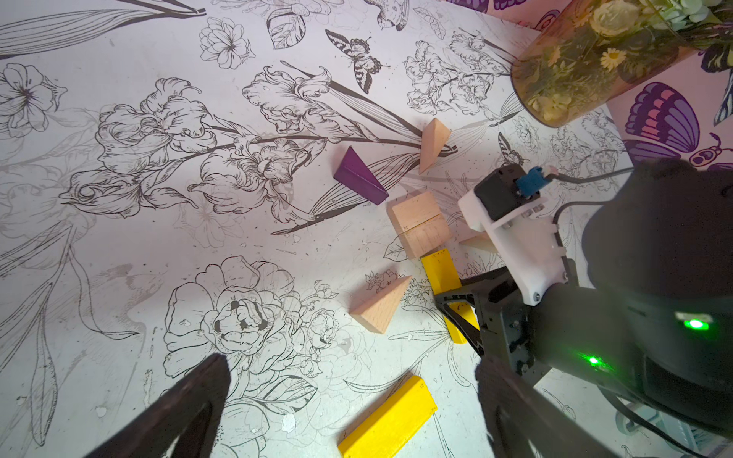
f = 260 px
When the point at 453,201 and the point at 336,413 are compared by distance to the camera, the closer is the point at 336,413.
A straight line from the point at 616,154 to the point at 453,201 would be 18.0 inches long.
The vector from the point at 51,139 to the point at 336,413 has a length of 12.5 inches.
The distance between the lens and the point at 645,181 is 4.6 inches.
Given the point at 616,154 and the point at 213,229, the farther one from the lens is the point at 616,154.
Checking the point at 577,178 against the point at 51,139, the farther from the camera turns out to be the point at 577,178.
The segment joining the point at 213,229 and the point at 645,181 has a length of 11.1 inches.
